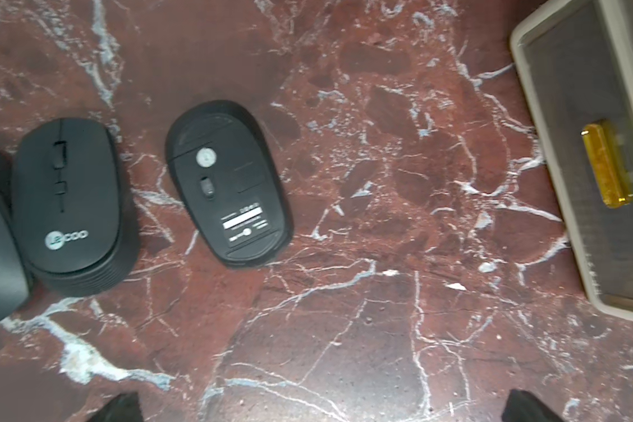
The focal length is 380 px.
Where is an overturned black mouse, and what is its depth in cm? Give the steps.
Position in the image: (230, 183)
Edges: (184, 205), (274, 164)
Size in pixels = sqrt((274 - 184)**2 + (205 - 164)**2) = 99 px
Real size ~ 5.7 cm
Distance from the camera = focal length * real size / size in pixels = 380 * 5.7 / 99 = 21.9 cm
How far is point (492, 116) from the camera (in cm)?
28.5
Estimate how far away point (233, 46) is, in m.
0.26
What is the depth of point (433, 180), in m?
0.27
